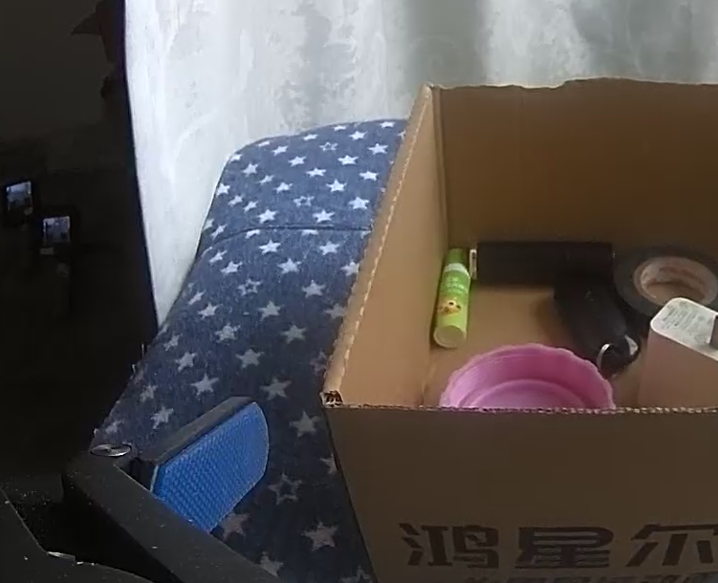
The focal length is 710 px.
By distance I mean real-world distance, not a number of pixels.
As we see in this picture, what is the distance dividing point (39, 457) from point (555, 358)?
0.933m

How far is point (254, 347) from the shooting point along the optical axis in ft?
1.208

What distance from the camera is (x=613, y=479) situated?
183mm

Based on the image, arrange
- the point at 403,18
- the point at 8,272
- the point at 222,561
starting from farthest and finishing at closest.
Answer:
the point at 8,272, the point at 403,18, the point at 222,561

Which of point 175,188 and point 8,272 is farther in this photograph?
point 8,272

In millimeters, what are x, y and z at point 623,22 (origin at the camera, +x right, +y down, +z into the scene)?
(406, -424, 1019)

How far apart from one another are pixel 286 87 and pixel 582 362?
1.339ft

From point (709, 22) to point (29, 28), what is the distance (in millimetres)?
1585

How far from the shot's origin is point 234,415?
13.2 centimetres

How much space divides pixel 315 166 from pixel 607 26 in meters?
0.733

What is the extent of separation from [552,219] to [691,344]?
13.0 cm

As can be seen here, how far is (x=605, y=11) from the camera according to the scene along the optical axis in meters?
1.012

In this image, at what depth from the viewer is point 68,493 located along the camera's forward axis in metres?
0.093

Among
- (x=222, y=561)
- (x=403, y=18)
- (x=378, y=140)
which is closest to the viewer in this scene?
(x=222, y=561)

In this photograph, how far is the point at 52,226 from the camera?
120.8 cm

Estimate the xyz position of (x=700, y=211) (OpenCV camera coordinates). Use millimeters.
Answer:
(181, -42, 352)

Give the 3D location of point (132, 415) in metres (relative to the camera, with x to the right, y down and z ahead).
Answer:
(-0.116, 0.063, 0.350)

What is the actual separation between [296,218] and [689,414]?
0.333 meters

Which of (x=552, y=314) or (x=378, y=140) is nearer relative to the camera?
(x=552, y=314)

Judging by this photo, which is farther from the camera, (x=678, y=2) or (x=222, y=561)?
(x=678, y=2)

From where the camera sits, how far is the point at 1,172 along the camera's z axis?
1.673 m

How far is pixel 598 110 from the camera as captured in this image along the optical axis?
33.1 centimetres

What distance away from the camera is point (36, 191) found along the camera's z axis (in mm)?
1351
